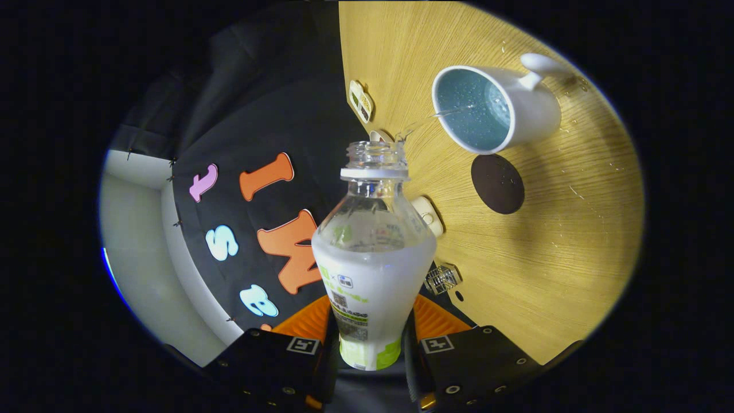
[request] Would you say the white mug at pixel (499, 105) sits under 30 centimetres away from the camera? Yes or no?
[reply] Yes.
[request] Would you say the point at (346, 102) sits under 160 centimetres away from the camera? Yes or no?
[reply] Yes.
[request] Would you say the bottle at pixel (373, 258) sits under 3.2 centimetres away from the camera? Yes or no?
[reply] No.
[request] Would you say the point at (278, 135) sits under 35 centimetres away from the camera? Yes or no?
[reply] No.
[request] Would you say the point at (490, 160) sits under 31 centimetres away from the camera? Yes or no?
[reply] Yes.
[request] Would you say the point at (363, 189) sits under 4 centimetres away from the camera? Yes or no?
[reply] No.
